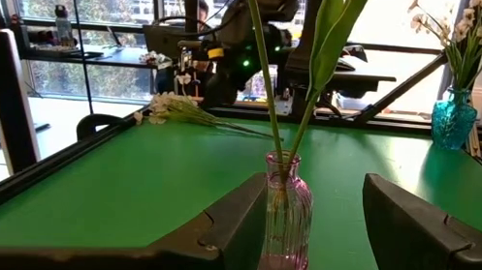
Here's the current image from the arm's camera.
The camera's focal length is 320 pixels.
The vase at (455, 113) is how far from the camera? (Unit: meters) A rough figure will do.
0.67 m

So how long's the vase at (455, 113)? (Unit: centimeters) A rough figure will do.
13 cm

